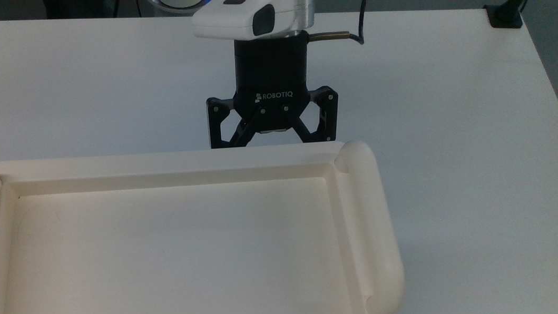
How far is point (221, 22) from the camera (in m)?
0.41
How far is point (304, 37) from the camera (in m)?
0.46
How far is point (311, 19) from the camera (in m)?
0.45
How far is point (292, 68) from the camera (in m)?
0.46
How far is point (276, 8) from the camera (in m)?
0.42
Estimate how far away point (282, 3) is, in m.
0.42
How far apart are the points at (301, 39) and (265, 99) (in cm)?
7.1
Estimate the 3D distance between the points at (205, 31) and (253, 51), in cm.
5.6
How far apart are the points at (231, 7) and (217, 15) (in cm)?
1.3
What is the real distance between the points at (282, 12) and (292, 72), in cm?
6.3
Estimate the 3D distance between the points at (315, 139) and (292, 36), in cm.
11.4
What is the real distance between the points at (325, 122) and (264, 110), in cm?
7.3
